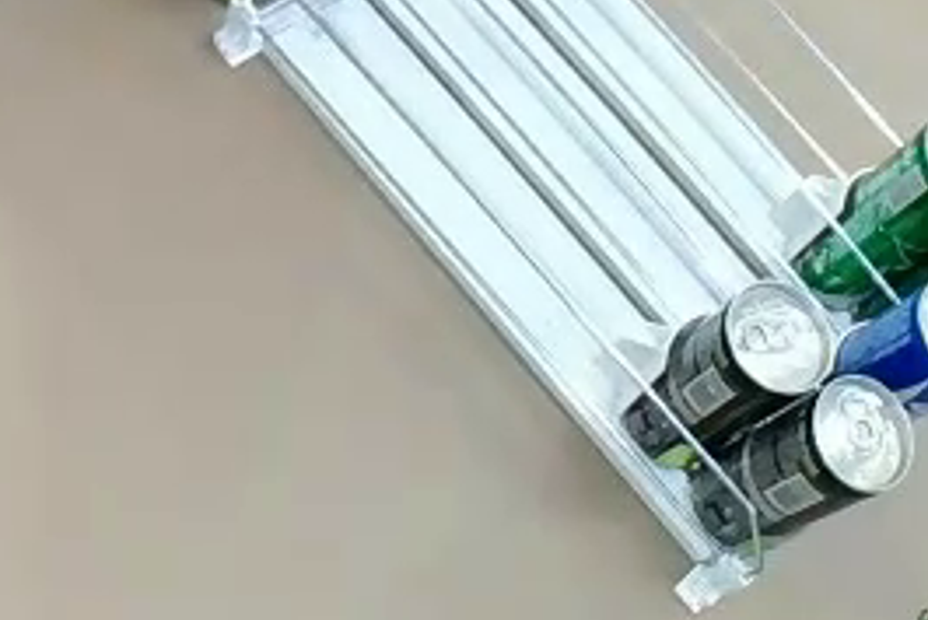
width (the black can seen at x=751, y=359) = 5 centimeters
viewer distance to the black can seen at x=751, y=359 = 52 centimeters
